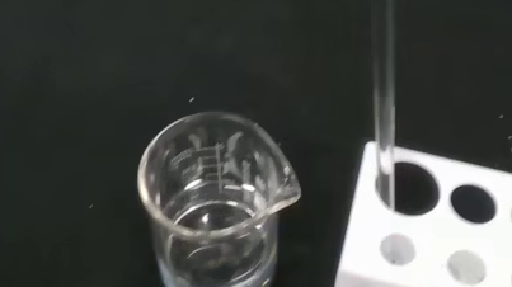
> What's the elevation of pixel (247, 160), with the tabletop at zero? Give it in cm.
It's 6.9 centimetres up.
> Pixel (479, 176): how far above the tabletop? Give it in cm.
It's 8.8 centimetres up.
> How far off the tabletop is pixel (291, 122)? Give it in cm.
Its height is 0.0 centimetres.
